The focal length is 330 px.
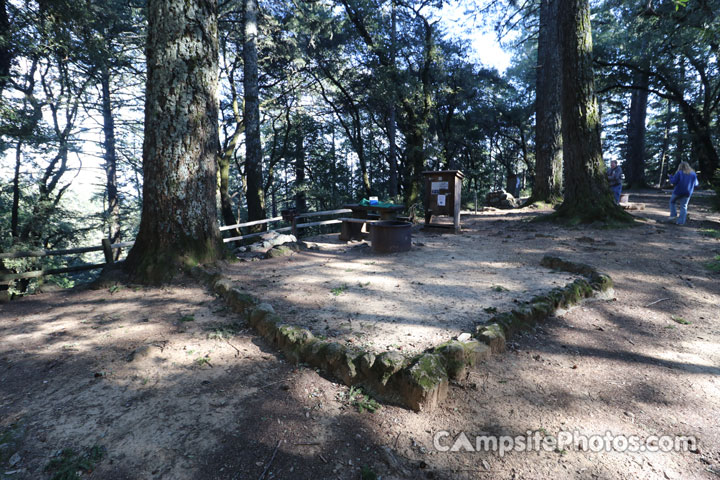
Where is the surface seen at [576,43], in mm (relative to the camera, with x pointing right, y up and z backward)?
(5205, 4724, -8047)

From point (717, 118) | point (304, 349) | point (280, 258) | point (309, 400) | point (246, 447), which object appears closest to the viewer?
point (246, 447)

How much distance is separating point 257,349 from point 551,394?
100 inches

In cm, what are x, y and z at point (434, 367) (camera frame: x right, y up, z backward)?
(55, -93, -245)

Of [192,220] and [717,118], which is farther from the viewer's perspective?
[717,118]

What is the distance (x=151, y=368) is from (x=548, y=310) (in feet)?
13.3

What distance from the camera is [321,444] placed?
204 centimetres

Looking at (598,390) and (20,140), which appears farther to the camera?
(20,140)

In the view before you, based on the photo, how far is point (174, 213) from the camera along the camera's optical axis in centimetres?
569

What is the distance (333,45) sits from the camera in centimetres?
1552

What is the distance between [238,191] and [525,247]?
64.7 ft

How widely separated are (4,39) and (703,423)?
11039 mm

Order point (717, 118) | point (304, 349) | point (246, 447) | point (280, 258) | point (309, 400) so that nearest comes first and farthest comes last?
point (246, 447) → point (309, 400) → point (304, 349) → point (280, 258) → point (717, 118)

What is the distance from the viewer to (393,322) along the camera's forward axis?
3.58 m

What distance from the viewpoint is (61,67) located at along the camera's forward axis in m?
9.32

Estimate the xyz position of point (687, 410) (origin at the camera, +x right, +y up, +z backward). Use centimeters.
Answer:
(228, -119, -233)

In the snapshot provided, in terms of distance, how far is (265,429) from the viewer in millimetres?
2158

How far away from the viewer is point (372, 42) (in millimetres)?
13891

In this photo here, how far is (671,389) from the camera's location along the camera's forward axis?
2566 mm

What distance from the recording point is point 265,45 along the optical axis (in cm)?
1336

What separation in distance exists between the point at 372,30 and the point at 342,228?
33.0 ft

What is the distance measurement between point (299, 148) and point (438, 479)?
20902mm

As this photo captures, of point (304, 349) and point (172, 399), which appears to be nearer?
point (172, 399)
